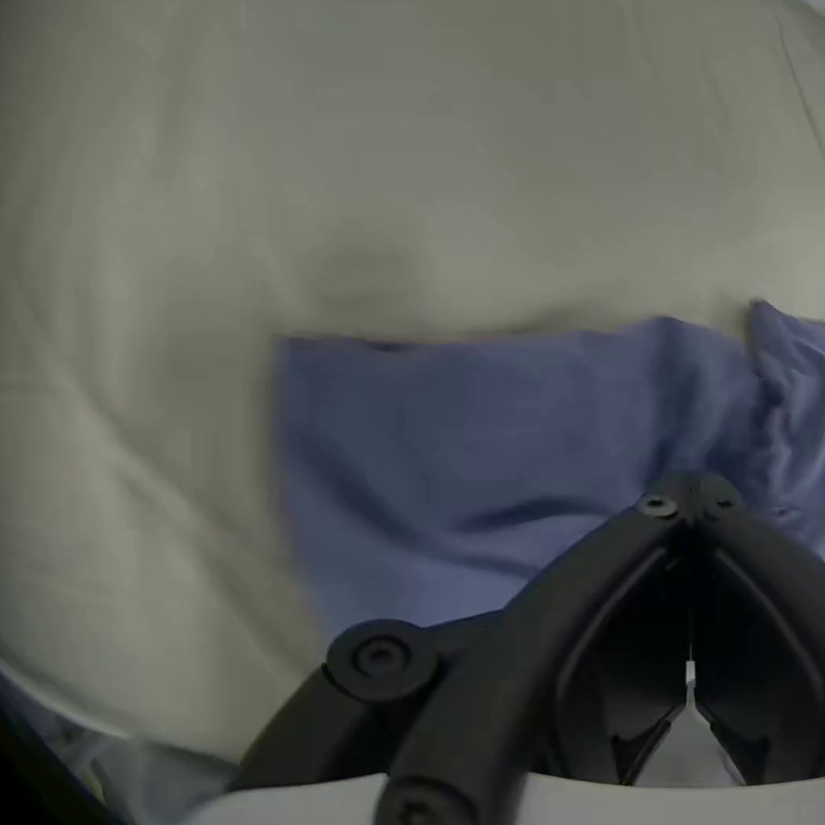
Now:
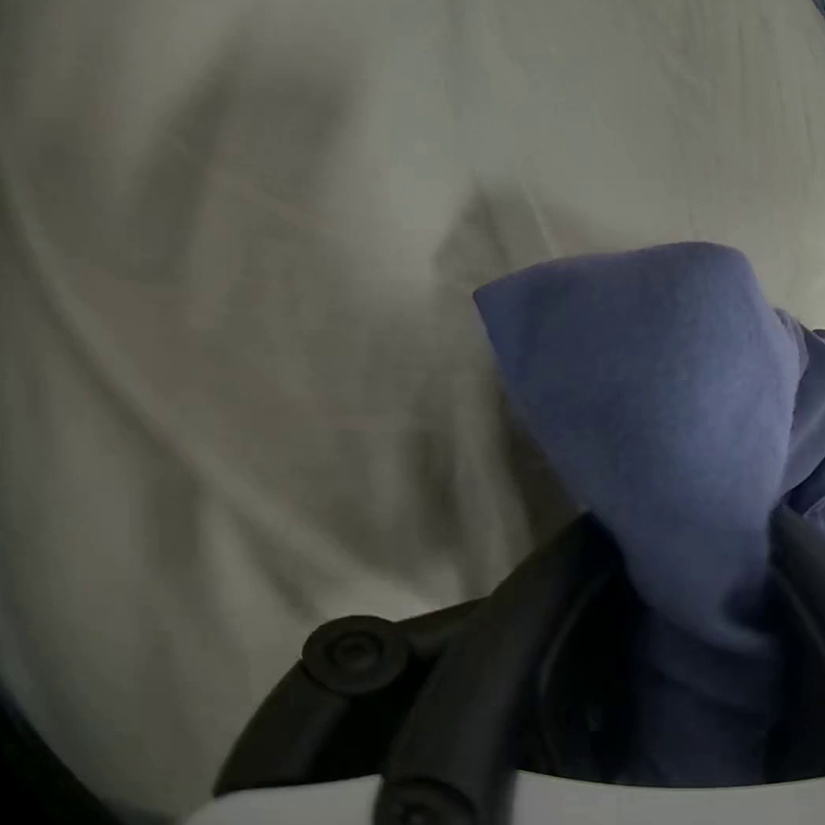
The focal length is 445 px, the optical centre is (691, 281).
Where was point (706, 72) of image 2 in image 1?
[543, 100]
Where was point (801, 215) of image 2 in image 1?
[724, 185]
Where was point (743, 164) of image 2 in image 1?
[608, 169]
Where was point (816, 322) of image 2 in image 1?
[768, 290]
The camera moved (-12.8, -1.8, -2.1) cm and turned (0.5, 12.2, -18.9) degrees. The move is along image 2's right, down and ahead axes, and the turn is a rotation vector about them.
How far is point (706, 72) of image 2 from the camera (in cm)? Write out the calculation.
Match in image 1: (543, 100)
Lens distortion: too large to triangulate
Depth by eye ≈ 29.1 cm
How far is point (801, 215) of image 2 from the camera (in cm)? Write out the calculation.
Match in image 1: (724, 185)
Lens distortion: small
Corrected for the turn = (724, 185) rotated by (-0.5, -12.2, 18.9) degrees = (659, 189)
Shift in x = 659 - 801 = -142 px
Pixels from centre = 659 - 691 = -32 px
Depth = (focal length × move right - pixels from centre × move ahead) / shift = (445 × (-12.8) - (-32) × (-2.1)) / (-142) = (-5696 - 67.2) / (-142) = -5763.2 / (-142) = 40.6 cm
